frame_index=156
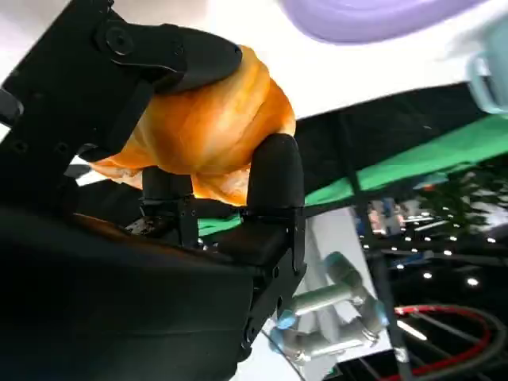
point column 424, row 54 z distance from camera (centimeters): 33.4
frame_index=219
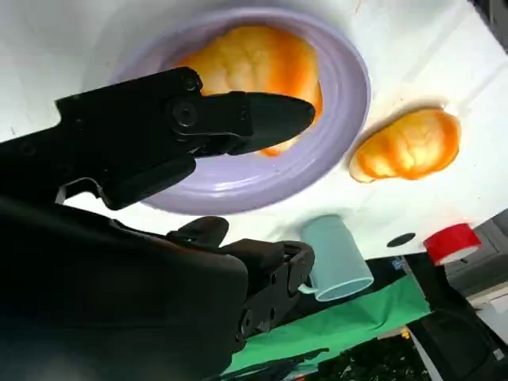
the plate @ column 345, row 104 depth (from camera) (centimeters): 24.0
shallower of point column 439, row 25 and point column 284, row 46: point column 284, row 46
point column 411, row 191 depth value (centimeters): 42.3
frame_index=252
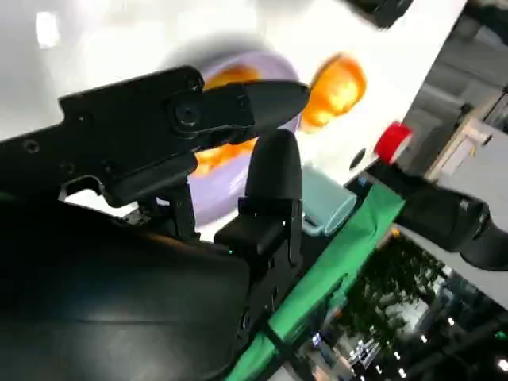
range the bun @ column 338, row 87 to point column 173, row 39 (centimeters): 21.8
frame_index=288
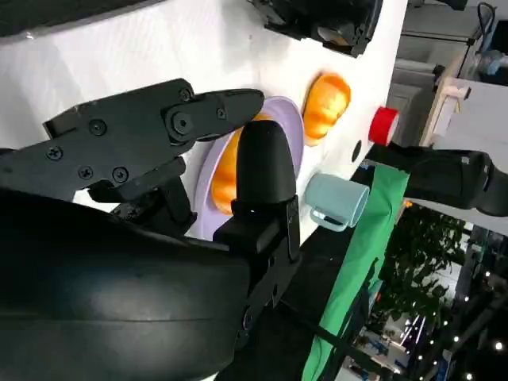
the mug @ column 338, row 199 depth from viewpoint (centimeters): 52.4
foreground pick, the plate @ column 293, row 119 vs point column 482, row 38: plate @ column 293, row 119
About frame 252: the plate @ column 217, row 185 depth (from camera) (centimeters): 35.3
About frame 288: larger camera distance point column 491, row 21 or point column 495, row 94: point column 491, row 21
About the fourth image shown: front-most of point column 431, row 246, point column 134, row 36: point column 134, row 36
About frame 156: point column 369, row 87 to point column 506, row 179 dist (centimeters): 366.1
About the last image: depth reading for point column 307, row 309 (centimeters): 81.2
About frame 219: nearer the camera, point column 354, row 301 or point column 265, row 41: point column 265, row 41
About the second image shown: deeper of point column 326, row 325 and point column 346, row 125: point column 326, row 325
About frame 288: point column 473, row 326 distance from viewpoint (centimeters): 405.4
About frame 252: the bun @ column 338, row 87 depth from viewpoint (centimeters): 36.7
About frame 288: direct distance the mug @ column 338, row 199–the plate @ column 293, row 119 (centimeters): 20.4
